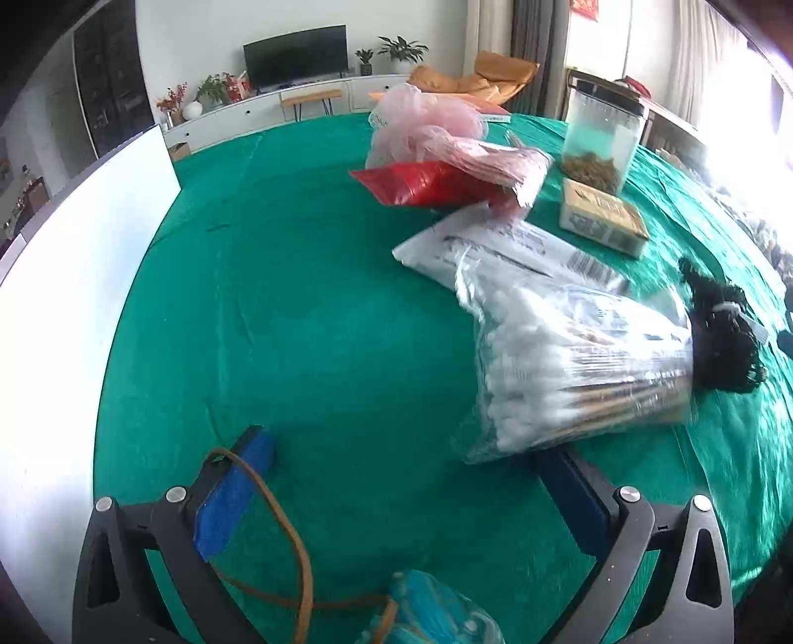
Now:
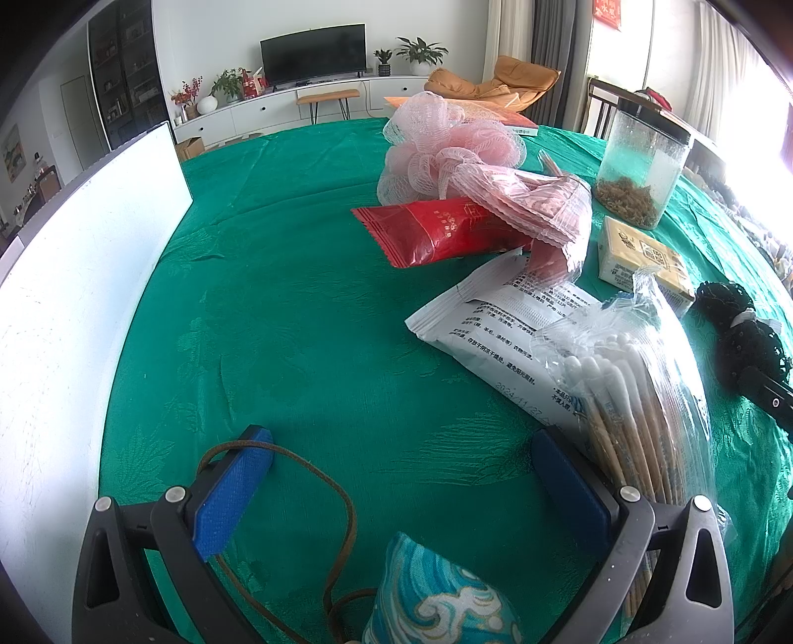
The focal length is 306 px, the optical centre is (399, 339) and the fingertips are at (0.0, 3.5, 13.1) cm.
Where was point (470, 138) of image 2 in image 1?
[439, 117]
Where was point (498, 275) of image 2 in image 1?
[467, 220]
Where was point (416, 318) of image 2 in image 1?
[400, 249]
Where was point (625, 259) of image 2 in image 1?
[580, 208]
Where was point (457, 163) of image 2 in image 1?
[430, 138]
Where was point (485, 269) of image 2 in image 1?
[456, 215]
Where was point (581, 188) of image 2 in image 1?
[538, 154]
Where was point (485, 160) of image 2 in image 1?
[453, 133]
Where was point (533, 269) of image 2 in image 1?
[494, 212]
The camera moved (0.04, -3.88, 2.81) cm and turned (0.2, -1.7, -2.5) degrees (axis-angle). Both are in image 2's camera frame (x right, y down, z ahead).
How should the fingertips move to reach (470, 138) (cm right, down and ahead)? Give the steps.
Match in image 1: (439, 117)
Lens distortion: too large to triangulate
Depth ≈ 13.9 cm
Right of the camera ≈ 3.9 cm
Down from the camera ≈ -11.1 cm
From the fingertips = (right, down, depth) - fingertips = (3.9, -11.1, 13.9) - (0.0, 3.5, 13.1) = (3.9, -14.6, 0.8) cm
Between the fingers? no
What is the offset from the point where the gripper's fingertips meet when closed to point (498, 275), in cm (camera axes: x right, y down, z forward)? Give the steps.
Match in image 1: (467, 220)
Lens distortion: too large to triangulate
Depth ≈ 14.6 cm
Right of the camera ≈ 5.0 cm
Down from the camera ≈ -3.2 cm
From the fingertips = (right, down, depth) - fingertips = (5.0, -3.2, 14.6) - (0.0, 3.5, 13.1) = (5.0, -6.7, 1.5) cm
Between the fingers? no
